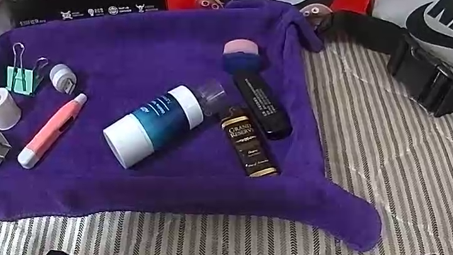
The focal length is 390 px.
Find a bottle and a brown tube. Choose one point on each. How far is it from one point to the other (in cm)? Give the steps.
Bottle: at (181, 109), depth ≈ 29.8 cm
Brown tube: at (237, 123), depth ≈ 31.4 cm
Gap across the image ≈ 4.5 cm
Depth gap = 31.4 - 29.8 = 1.6 cm
Distance = √(gap across the image² + depth gap²) = √(4.5² + 1.6²) = 4.8 cm
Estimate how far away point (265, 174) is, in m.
0.284
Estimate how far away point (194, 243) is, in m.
0.266
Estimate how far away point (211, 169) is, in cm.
30.0
